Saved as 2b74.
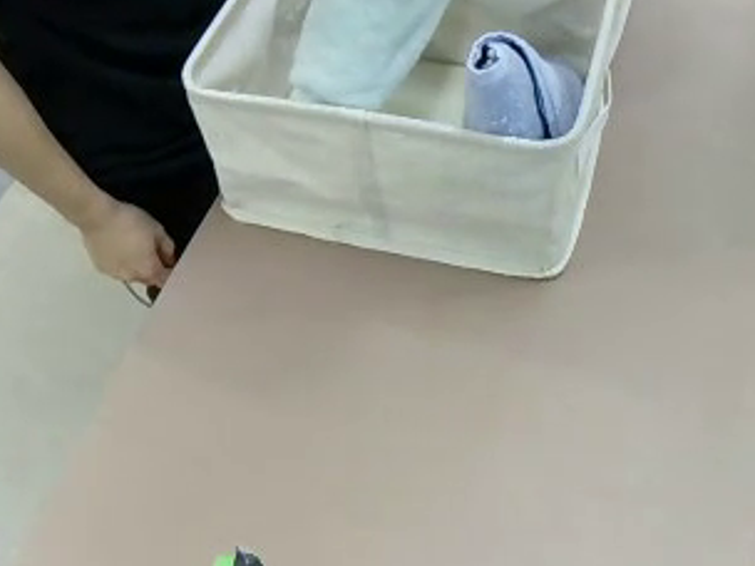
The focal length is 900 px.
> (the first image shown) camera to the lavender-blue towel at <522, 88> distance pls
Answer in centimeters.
approx. 54.7cm
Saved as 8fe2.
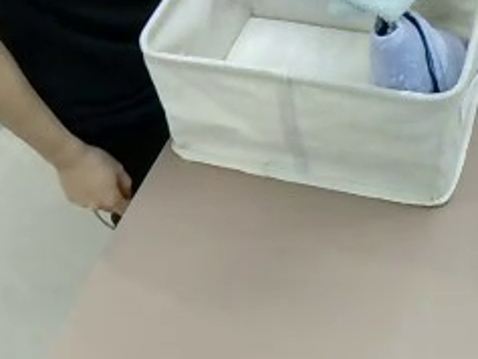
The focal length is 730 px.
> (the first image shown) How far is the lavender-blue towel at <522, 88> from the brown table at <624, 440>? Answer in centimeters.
approx. 24.2cm
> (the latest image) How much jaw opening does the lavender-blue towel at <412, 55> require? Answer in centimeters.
approx. 5.9cm
